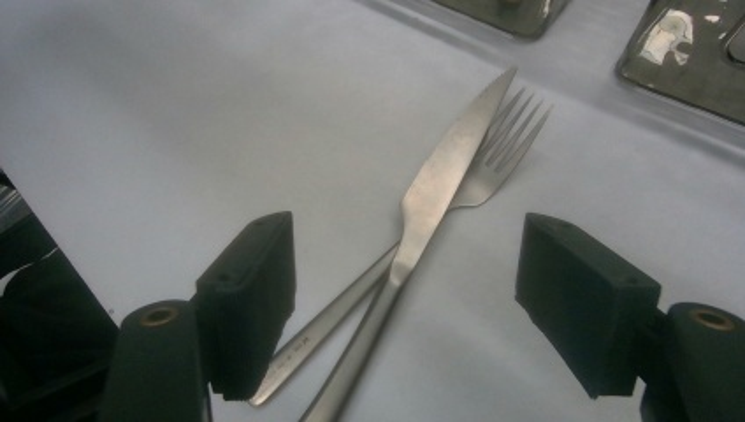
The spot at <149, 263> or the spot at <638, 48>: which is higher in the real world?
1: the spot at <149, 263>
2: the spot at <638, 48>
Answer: 2: the spot at <638, 48>
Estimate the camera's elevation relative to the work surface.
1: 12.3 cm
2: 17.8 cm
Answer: 2: 17.8 cm
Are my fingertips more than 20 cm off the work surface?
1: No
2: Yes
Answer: 1: No
